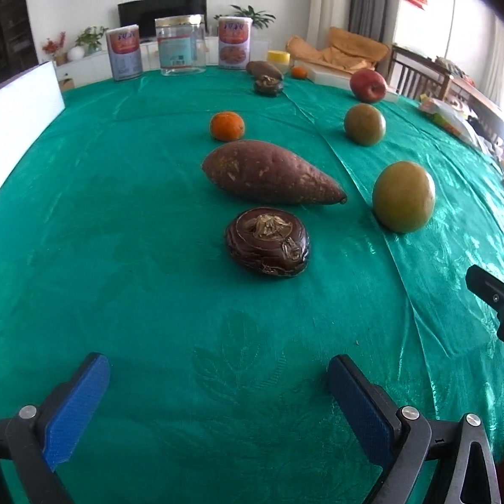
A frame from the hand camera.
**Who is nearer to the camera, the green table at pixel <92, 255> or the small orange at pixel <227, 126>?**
Out of the green table at pixel <92, 255> and the small orange at pixel <227, 126>, closest to the camera is the green table.

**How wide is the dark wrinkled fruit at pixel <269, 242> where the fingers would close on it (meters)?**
Width-wise, the dark wrinkled fruit at pixel <269, 242> comes in at 0.044 meters.

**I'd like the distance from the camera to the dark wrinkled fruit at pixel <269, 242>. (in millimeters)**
In this image, the depth of the dark wrinkled fruit at pixel <269, 242> is roughly 123 millimeters.

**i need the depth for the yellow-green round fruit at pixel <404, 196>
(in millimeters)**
From the viewpoint of this photo, the yellow-green round fruit at pixel <404, 196> is 131 millimeters away.

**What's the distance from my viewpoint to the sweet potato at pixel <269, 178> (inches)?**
The distance from the camera to the sweet potato at pixel <269, 178> is 5.6 inches.

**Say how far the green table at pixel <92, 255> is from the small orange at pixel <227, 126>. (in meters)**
As the crow flies, the green table at pixel <92, 255> to the small orange at pixel <227, 126> is 0.157 meters.

